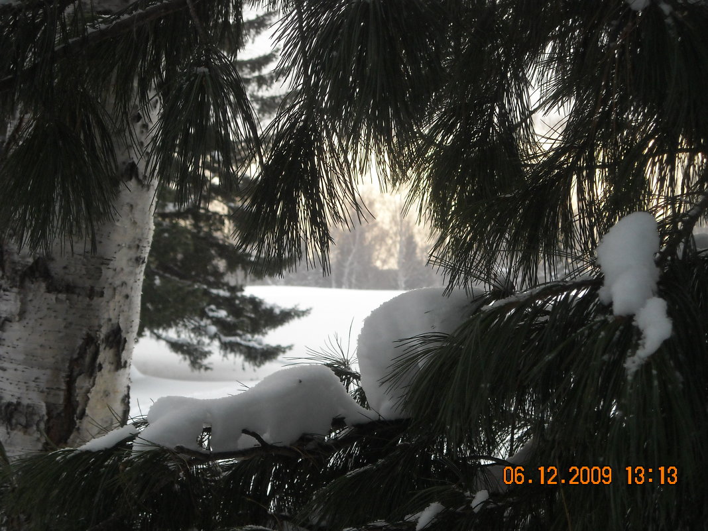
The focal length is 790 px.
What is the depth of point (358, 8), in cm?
102.4
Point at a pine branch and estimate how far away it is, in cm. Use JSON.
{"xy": [304, 445], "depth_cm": 121.8}
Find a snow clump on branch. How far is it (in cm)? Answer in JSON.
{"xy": [309, 387], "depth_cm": 126.2}
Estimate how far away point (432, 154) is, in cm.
146.5
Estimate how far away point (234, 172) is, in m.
1.184
